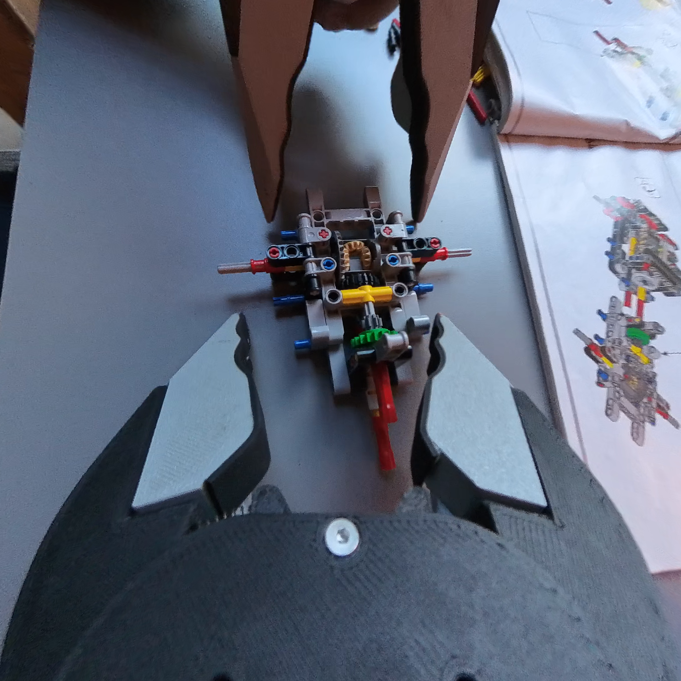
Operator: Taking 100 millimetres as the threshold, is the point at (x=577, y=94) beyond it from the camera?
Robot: yes
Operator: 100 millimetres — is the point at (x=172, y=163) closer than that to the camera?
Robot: no
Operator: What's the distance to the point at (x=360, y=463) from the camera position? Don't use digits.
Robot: one hundred thirty-nine millimetres
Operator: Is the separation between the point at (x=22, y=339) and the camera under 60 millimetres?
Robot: no
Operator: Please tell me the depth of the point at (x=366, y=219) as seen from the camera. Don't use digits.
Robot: one hundred fifty-three millimetres
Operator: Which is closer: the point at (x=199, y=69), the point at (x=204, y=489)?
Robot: the point at (x=204, y=489)
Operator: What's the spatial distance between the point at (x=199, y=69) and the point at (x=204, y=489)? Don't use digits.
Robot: two hundred fifty-three millimetres
